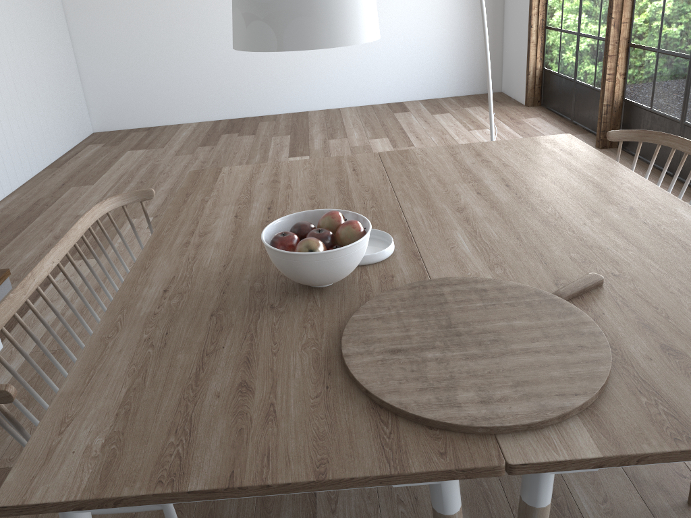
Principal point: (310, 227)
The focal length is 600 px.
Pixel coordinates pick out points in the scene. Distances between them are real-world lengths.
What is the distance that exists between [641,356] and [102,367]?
1.24 m

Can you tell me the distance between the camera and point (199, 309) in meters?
1.67

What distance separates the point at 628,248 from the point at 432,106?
565 cm

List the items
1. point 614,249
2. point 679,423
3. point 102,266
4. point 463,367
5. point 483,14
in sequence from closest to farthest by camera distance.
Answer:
1. point 679,423
2. point 463,367
3. point 614,249
4. point 102,266
5. point 483,14

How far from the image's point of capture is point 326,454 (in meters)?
1.12

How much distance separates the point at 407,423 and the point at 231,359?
467mm

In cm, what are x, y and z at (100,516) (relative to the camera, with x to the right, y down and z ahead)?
(-70, 96, 198)

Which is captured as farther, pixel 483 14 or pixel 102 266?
pixel 483 14

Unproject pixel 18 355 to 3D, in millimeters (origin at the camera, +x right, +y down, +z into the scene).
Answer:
(-1443, 633, 2945)

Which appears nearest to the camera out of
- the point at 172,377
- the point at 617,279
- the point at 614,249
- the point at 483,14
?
the point at 172,377

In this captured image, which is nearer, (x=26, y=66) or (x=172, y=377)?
(x=172, y=377)

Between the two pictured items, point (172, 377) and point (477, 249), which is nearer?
point (172, 377)

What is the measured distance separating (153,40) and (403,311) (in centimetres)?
662

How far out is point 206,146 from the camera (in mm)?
6431

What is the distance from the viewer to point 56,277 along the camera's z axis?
374 centimetres

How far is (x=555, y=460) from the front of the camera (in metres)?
1.05

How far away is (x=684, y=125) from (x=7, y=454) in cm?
441

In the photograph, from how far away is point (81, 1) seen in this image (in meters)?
7.09

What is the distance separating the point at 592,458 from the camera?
3.44 ft

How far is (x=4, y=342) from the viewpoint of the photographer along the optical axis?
307cm

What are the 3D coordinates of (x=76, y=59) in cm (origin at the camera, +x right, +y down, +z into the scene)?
(-289, -206, 734)

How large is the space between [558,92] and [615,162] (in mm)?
4068

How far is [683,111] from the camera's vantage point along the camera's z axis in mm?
4072
